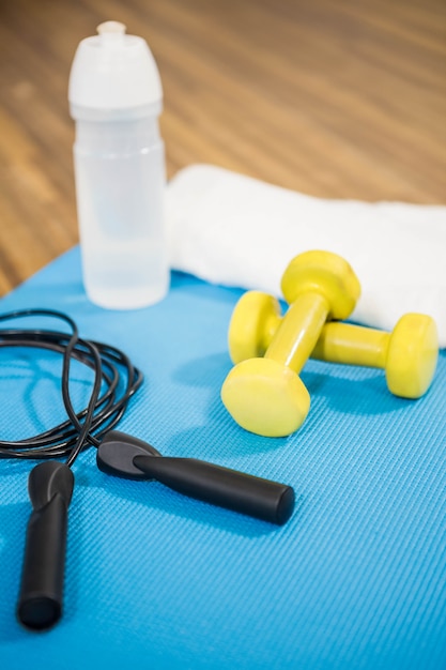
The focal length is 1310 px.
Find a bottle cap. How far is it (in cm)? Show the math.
Location: (113, 72)
Opposite edges: (72, 69), (158, 74)
Apparent size = √((158 − 72)² + (74 − 69)²) = 86 px
Actual size ≈ 6.8 cm
Depth = focal length × actual size ÷ apparent size = 1310 × 6.8 ÷ 86 = 103.6 cm
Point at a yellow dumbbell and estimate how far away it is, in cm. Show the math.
Location: (345, 343)
Opposite edges: (230, 323), (435, 360)
Apparent size = √((435 − 230)² + (360 − 323)²) = 208 px
Actual size ≈ 15.4 cm
Depth = focal length × actual size ÷ apparent size = 1310 × 15.4 ÷ 208 = 97.0 cm
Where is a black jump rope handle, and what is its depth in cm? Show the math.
Location: (197, 477)
Opposite edges: (98, 447), (293, 507)
Apparent size = √((293 − 98)² + (507 − 447)²) = 204 px
Actual size ≈ 13.4 cm
Depth = focal length × actual size ÷ apparent size = 1310 × 13.4 ÷ 204 = 86.0 cm
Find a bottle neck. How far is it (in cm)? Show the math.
Location: (118, 134)
Opposite edges: (76, 136), (158, 132)
Apparent size = √((158 − 76)² + (136 − 132)²) = 82 px
Actual size ≈ 6.8 cm
Depth = focal length × actual size ÷ apparent size = 1310 × 6.8 ÷ 82 = 108.6 cm
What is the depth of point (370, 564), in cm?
83.0
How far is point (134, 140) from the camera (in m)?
1.08
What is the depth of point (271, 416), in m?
0.91
